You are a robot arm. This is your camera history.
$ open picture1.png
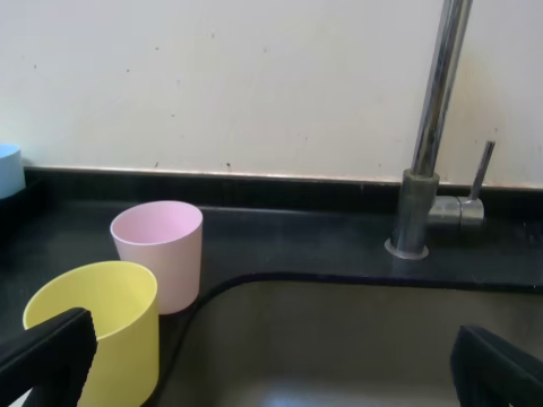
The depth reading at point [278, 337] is four hundred nine millimetres.
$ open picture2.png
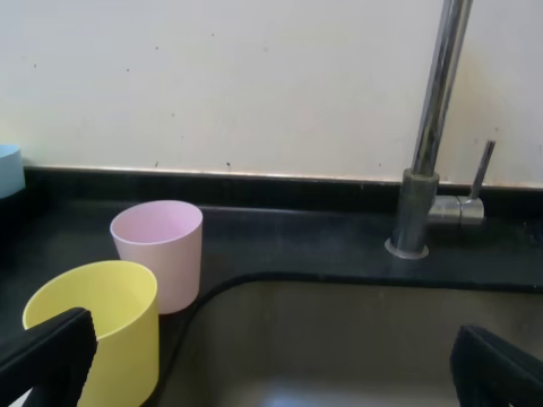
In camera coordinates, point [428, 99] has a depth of three hundred sixty-eight millimetres.
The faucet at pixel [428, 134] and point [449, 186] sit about one hundred forty millimetres from each other.
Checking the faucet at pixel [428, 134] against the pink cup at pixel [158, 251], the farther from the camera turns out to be the faucet.
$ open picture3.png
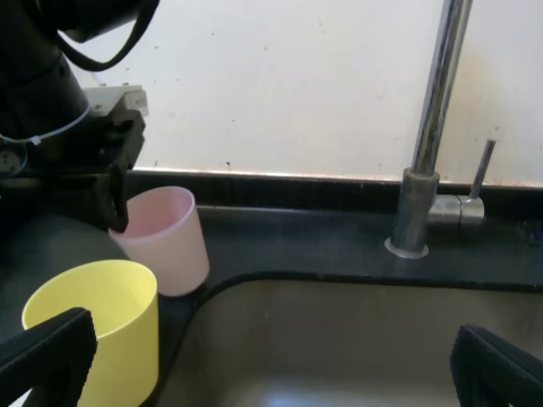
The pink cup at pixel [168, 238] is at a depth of two hundred ninety-three millimetres.
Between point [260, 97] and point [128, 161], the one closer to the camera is point [128, 161].
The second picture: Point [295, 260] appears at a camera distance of four hundred twelve millimetres.
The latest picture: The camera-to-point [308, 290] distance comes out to three hundred eighty-eight millimetres.
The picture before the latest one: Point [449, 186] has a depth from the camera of four hundred eighty-three millimetres.
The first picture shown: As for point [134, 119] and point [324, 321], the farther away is point [134, 119].
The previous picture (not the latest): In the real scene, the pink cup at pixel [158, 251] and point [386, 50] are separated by three hundred forty-seven millimetres, point to point.
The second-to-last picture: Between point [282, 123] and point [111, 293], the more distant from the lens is point [282, 123].
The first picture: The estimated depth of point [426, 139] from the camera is three hundred seventy-seven millimetres.
